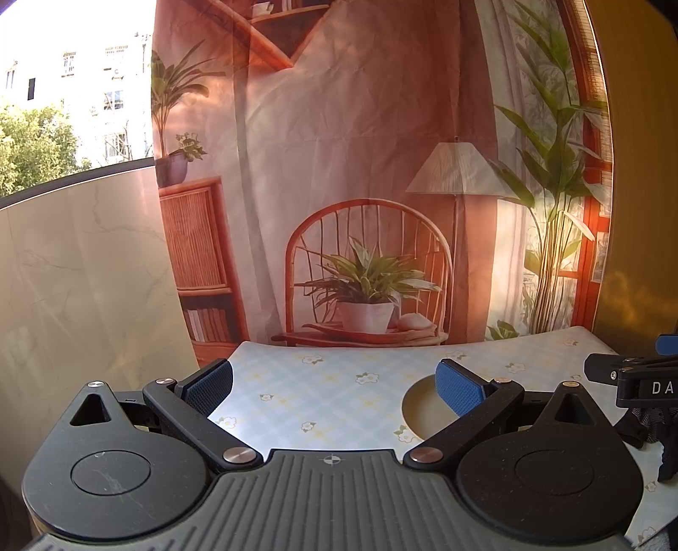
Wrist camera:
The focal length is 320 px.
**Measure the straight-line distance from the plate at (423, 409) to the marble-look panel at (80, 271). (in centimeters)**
96.5 centimetres.

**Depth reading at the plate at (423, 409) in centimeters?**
48.7 centimetres.

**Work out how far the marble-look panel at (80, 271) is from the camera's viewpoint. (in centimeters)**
72.5 centimetres.

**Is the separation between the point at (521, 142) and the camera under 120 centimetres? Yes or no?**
Yes.

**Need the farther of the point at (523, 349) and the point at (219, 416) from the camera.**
The point at (523, 349).

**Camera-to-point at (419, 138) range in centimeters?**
61.9 centimetres.

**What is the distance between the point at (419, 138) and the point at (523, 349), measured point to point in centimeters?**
52.0 centimetres.

